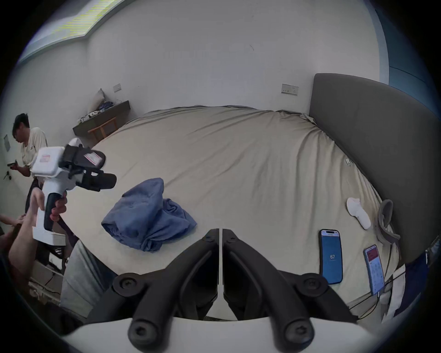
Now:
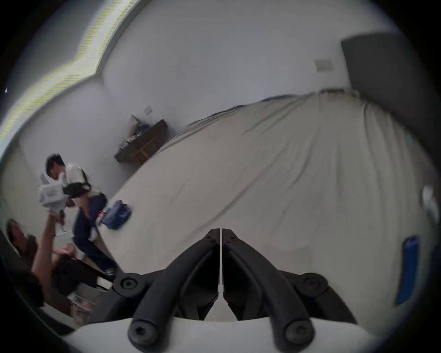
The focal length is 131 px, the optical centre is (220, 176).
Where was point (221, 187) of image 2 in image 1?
[162, 169]
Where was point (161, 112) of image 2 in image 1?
[128, 93]
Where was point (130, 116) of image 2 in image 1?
[98, 90]
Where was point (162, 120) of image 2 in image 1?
[127, 102]
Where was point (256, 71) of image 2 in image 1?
[226, 79]
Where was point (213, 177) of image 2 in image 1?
[158, 161]
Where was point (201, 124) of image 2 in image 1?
[161, 114]
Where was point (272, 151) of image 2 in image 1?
[211, 149]
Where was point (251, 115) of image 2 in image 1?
[207, 117]
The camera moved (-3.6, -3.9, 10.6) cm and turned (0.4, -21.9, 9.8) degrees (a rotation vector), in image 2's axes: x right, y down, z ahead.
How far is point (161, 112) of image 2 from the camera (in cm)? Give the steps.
In image 1: (128, 93)
Lens distortion: too large to triangulate
Depth ≈ 157.2 cm
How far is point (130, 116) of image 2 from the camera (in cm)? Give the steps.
In image 1: (98, 90)
Lens distortion: too large to triangulate
Depth ≈ 178.1 cm
